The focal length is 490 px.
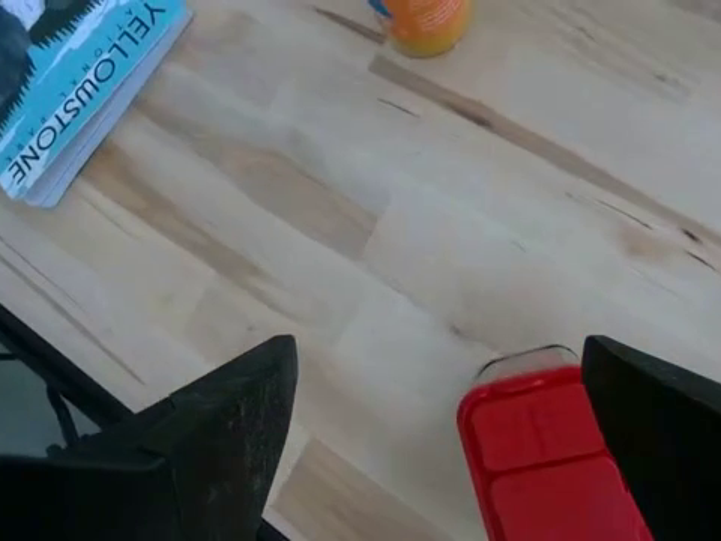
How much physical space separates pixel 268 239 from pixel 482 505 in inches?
6.84

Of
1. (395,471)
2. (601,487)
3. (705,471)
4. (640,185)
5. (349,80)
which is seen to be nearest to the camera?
(705,471)

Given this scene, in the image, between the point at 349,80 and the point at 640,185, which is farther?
the point at 349,80

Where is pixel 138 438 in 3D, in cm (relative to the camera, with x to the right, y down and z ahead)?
(-2.8, 2.1, 6.4)

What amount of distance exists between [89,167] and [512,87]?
0.254m

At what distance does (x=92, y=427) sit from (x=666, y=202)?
1.069 feet

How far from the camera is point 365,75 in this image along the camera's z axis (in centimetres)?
25.6

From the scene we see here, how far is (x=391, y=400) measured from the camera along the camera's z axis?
9.49 inches

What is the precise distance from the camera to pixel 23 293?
322 millimetres

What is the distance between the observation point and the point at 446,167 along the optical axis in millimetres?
239

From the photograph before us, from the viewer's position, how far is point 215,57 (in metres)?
0.286

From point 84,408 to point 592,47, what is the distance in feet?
1.108

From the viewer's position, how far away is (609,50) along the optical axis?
217 millimetres

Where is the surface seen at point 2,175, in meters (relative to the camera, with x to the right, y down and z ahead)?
(-0.216, -0.058, 0.309)

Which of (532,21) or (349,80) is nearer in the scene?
(532,21)

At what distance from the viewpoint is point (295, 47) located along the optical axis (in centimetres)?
27.0

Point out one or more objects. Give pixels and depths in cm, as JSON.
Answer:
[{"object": "red square tin", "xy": [546, 453], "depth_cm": 14.2}]

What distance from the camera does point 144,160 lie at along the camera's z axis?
11.73 inches
